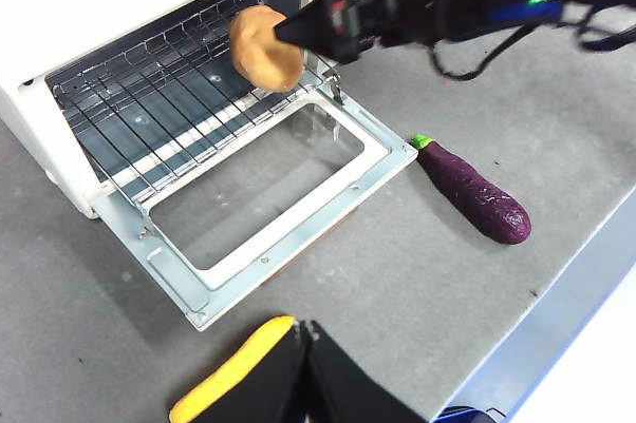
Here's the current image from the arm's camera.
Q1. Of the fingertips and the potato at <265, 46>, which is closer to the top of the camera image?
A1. The potato at <265, 46>

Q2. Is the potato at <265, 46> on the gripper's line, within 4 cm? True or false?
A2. False

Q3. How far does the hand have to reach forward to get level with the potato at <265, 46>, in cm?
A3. 36.9 cm

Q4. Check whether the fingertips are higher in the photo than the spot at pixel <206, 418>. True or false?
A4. True

